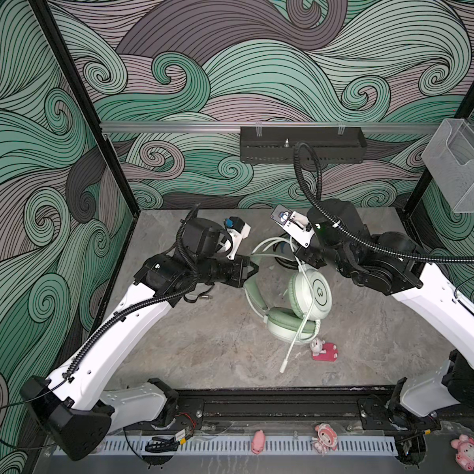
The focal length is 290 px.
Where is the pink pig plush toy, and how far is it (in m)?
(465, 447), 0.674 m
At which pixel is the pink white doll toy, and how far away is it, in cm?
(326, 439), 68.5 cm
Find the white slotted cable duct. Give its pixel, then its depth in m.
(360, 444), 0.712 m
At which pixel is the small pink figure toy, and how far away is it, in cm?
(258, 441), 70.0 cm
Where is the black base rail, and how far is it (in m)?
(386, 406), 0.749 m
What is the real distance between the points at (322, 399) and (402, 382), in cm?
22.6
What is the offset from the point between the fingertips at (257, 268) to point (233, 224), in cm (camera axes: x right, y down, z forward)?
-5.2, -10.4, -7.3
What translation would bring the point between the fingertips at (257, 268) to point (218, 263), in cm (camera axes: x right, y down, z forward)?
-7.9, -2.4, -11.4
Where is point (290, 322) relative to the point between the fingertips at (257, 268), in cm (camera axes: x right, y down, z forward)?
6.5, 8.4, -15.4
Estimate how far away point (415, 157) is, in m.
1.103
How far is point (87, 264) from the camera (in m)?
0.950
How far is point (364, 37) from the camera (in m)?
0.804
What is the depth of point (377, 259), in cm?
39.8
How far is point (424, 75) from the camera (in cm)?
87.4
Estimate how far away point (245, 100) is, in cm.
91.8
